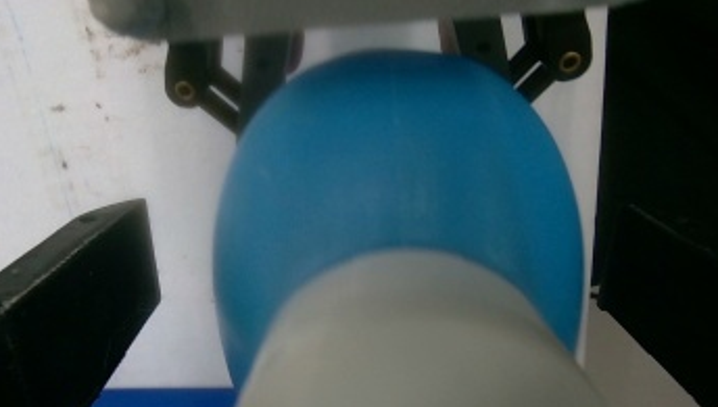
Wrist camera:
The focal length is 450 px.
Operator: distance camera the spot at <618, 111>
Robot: The camera is 0.326 meters from the spot at <618, 111>.
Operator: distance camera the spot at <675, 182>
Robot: The camera is 0.333 meters from the spot at <675, 182>.
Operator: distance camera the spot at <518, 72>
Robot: The camera is 0.099 meters from the spot at <518, 72>.
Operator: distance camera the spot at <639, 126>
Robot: The camera is 0.327 meters from the spot at <639, 126>.
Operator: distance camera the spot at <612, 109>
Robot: The camera is 0.327 meters from the spot at <612, 109>.
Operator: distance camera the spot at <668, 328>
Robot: The camera is 0.081 meters from the spot at <668, 328>.
